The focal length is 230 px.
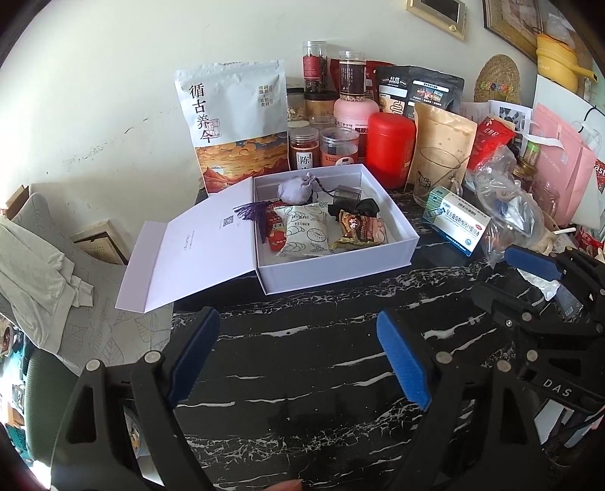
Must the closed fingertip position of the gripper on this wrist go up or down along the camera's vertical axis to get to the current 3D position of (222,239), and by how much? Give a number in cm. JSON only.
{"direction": "up", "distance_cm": 4.1}

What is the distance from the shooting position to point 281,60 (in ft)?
0.985

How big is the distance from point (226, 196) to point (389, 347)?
0.388 m

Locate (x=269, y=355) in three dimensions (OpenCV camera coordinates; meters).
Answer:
(-0.036, 0.135, 0.256)

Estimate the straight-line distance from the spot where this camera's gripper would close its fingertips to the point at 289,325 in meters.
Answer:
0.168

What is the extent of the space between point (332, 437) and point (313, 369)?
0.288 feet

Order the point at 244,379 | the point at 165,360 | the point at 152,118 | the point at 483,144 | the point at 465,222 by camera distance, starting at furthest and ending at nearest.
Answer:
the point at 152,118, the point at 483,144, the point at 465,222, the point at 244,379, the point at 165,360

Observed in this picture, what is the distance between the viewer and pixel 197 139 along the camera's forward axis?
377 millimetres

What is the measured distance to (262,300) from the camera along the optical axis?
0.311 meters

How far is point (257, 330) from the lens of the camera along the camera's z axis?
28.0cm

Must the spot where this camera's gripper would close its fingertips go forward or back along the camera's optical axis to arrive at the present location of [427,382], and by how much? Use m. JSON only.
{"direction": "back", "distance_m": 0.071}

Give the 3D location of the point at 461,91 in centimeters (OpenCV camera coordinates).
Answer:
(31.9, -29.8, 29.8)

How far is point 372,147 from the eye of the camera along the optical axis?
432 millimetres

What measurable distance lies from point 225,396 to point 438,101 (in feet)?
2.011

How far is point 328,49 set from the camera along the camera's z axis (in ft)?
1.409

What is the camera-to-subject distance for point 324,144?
1.433ft

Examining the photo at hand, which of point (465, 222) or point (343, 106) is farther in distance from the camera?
point (343, 106)

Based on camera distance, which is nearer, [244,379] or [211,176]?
[244,379]

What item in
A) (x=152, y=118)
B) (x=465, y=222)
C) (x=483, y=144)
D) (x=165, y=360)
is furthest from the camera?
(x=152, y=118)

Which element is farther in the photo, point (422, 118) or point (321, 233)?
point (422, 118)

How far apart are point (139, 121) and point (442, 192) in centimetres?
74.6

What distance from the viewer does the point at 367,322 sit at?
0.278m

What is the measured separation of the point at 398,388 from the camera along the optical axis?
213mm

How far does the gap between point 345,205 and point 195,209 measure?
0.964ft

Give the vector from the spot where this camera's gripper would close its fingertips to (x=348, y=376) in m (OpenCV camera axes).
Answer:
(0.056, 0.118, 0.101)

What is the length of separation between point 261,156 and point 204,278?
0.811ft

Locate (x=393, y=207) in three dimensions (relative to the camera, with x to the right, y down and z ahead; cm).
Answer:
(15.3, -5.8, 35.1)
